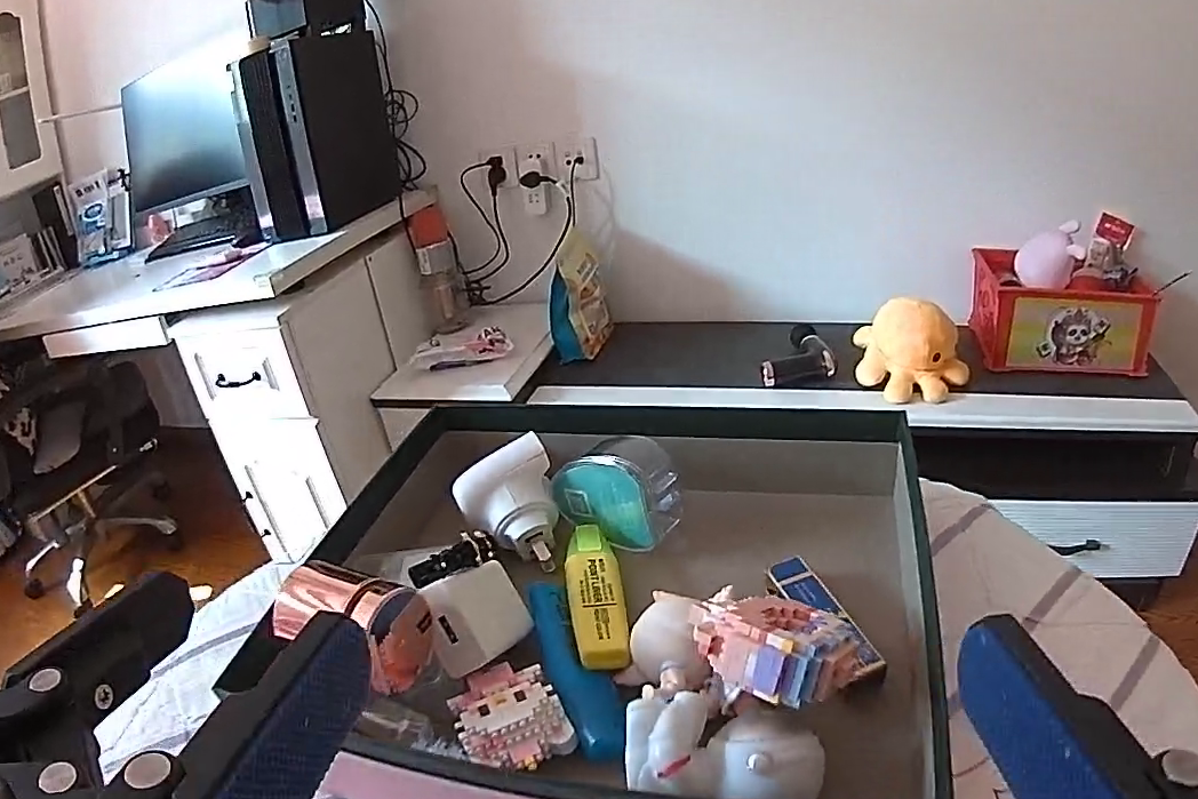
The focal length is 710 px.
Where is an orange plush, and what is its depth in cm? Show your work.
Pixel: (910, 343)
Endpoints: (911, 298), (911, 400)
Span in the image = 400 − 298 = 102 px
Physical span ≈ 16.5 cm
Distance from the camera = focal length × physical span ÷ span in the image = 710 × 16.5 ÷ 102 = 114.9 cm
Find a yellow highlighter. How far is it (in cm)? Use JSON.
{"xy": [592, 575], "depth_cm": 32.7}
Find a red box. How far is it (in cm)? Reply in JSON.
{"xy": [1087, 327], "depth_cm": 106.2}
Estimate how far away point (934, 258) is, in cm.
128.0
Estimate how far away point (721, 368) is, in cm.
123.6
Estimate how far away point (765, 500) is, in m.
0.399
